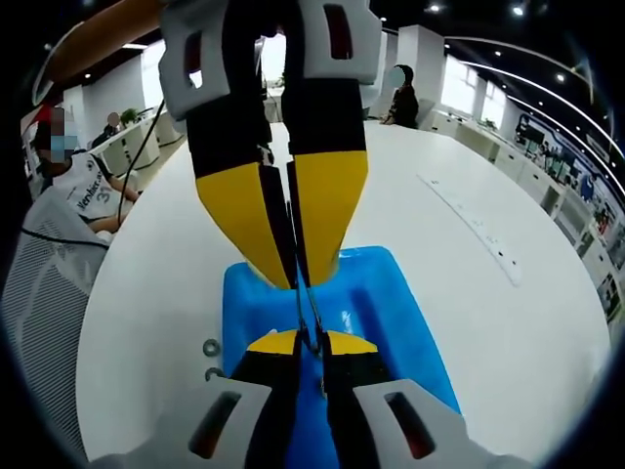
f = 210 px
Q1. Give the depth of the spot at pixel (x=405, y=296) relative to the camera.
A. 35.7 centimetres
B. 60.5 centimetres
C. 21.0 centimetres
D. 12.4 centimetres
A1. D

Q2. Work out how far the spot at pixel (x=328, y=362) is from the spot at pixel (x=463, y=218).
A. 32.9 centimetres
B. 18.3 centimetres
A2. A

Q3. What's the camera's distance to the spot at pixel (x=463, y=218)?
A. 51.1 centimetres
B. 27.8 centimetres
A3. B

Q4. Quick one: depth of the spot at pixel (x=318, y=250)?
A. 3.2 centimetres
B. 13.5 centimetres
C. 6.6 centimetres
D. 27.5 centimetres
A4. C

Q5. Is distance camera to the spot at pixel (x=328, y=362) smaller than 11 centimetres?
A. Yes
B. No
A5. A

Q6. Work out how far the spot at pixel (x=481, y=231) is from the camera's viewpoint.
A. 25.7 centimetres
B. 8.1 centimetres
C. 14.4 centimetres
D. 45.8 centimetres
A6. A

